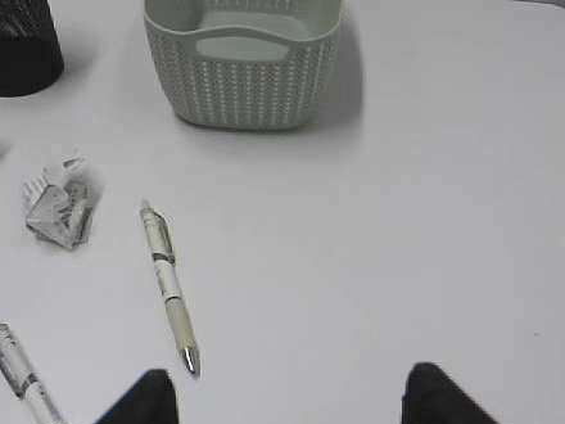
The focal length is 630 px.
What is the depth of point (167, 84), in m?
0.48
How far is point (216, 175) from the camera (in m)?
0.48
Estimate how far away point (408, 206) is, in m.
0.48
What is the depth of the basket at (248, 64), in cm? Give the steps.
Real size ~ 13.1 cm
Edge pixels: (156, 64), (333, 64)
Size in pixels = 333 - 156 = 177 px
Depth = focal length * real size / size in pixels = 630 * 13.1 / 177 = 46.6 cm
